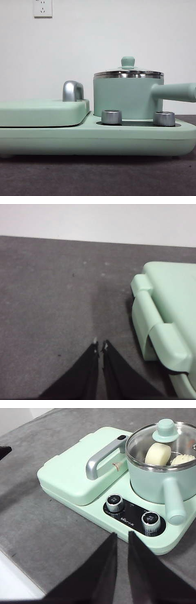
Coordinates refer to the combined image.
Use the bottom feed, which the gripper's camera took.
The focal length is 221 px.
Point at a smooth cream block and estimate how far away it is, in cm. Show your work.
Location: (157, 454)
Opposite edges: (147, 452), (169, 457)
Apparent size = sqrt((169 - 147)^2 + (457 - 452)^2) = 23 px
True size: about 4.7 cm
Distance = focal length * true size / apparent size = 221 * 4.7 / 23 = 45.2 cm
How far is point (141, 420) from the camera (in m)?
0.826
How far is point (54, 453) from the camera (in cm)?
73.5
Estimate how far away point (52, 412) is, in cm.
101.0
